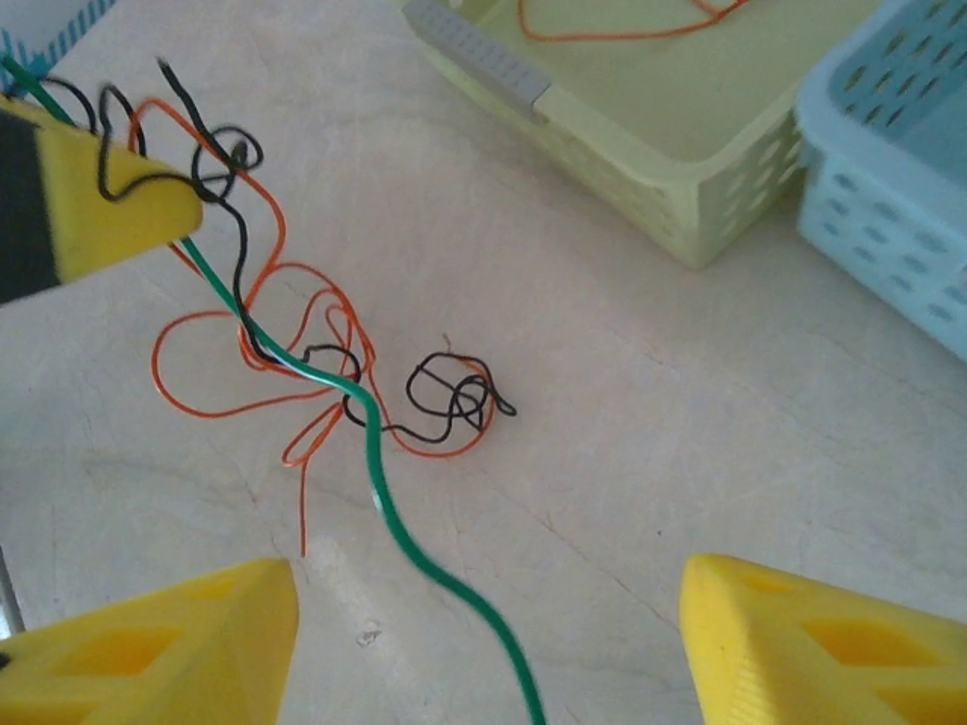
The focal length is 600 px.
If a pan meant to centre the light blue basket seen at (881, 109) went the right way but far too far, which edge of the view would the light blue basket seen at (881, 109) drift toward, right or left?
=> left
If arms enter from the left and right edges of the photo and the nearer arm always does the grasp, should the left arm take the green basket seen at (676, 127)?
=> no
If the goal is to get the green basket seen at (676, 127) farther from the photo's vertical midline, should I tap its right or left side?
=> left
